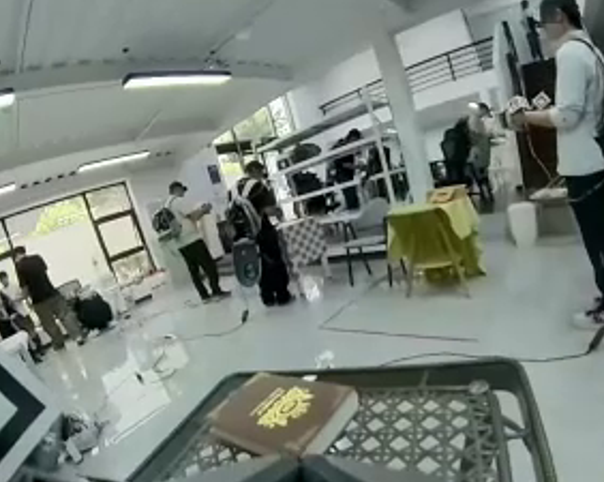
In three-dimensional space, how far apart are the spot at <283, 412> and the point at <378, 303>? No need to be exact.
7 ft

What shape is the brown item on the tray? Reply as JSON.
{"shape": "rectangular"}

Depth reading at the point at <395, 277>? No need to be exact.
10 ft

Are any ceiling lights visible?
Yes, there are long ceiling lights in view.

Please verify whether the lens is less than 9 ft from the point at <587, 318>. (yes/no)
Yes

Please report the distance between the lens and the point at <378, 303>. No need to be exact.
8 ft

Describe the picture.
A tilted view of a bright white room where several people stand around, with chairs, shelves and cables on the shiny floor, and a brown book-like item with a gold design on a dark lattice surface up close.

